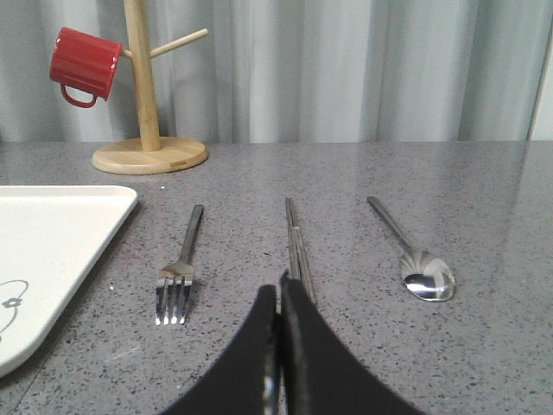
Swinging the camera left or right would put the white plate at (56, 228) farther from the centre of view. Which is it?
A: left
B: right
B
The fork handle at (185, 257) should sit in the middle of the final image. Adding canvas is not allowed, only trimming: which side, left or right?
A: right
B: left
A
If the robot shifts sideways to the camera's left, does it go toward or away from the fork handle at (185, 257)?
A: toward
B: away from
A
Suppose a camera move to centre the white plate at (56, 228) is too large. Which side of centre will the white plate at (56, 228) end up on, left or right?
A: left
B: right
B
